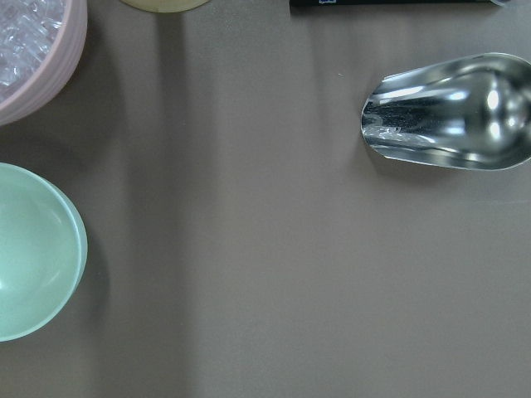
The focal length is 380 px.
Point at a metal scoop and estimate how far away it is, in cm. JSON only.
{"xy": [452, 112], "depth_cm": 33.2}
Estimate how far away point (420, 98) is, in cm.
33.8
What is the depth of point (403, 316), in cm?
35.4
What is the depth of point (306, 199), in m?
0.350
